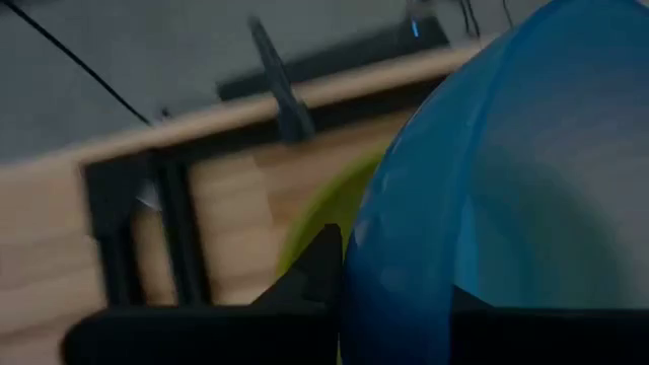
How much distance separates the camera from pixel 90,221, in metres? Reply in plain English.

Looking through the camera, pixel 90,221 is about 0.254 m away.

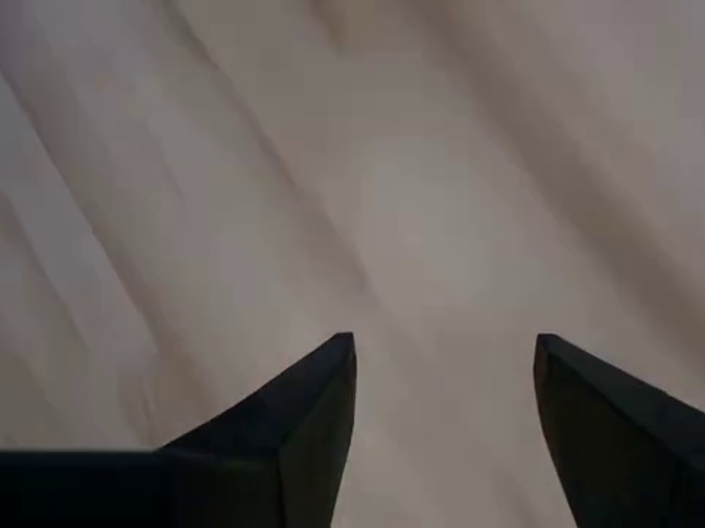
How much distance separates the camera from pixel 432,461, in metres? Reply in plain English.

Looking through the camera, pixel 432,461 is about 0.271 m away.

